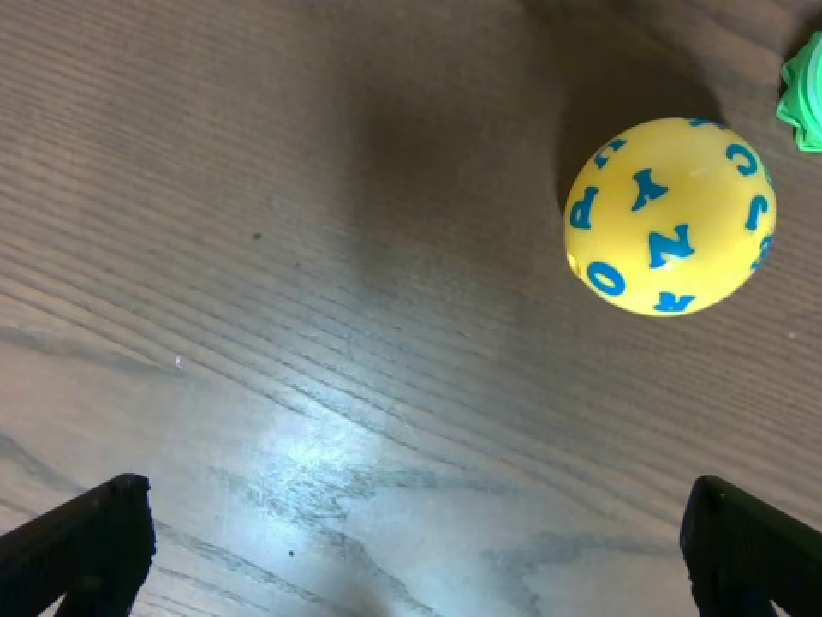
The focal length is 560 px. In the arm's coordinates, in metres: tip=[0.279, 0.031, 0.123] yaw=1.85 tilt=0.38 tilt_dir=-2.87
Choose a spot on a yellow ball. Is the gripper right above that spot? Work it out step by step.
Yellow ball: pixel (670, 204)
Spot straight below the gripper: (406, 365)
Offset right in the image ~ 0.077 m
Offset up in the image ~ 0.059 m
Image right, in the arm's axes = (cos(yaw), sin(yaw)) = (cos(1.85), sin(1.85)) = (-0.276, 0.961)
Image up, in the arm's axes = (-sin(yaw), cos(yaw)) = (-0.961, -0.276)
Move = offset right * image right + offset up * image up = 0.077 * (-0.276, 0.961) + 0.059 * (-0.961, -0.276) = (-0.078, 0.058) m
New position = tip + move = (0.279, 0.031) + (-0.078, 0.058) = (0.201, 0.089) m
Length of the move = sqrt((-0.078)**2 + 0.058**2) = 0.097 m
Lined up (within 0.02 m)? 0.097 >= 0.02, so no
